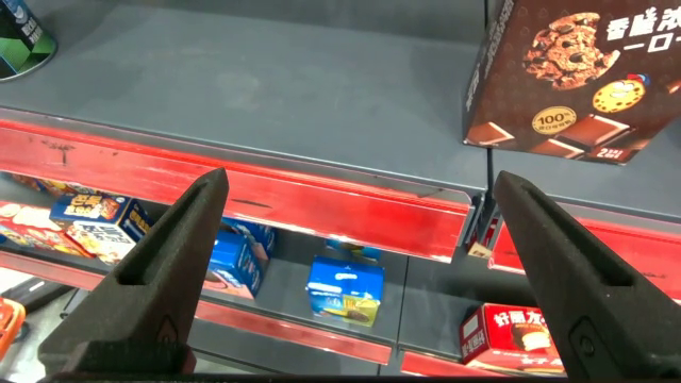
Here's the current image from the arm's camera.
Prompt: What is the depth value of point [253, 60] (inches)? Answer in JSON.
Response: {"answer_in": 10.1}

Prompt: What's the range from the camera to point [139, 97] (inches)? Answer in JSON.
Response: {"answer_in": 9.4}

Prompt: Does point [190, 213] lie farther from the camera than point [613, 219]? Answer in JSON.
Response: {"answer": false}

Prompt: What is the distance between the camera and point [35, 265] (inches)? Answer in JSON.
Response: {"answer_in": 24.2}

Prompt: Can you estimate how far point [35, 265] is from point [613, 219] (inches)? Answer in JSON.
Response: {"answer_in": 32.1}

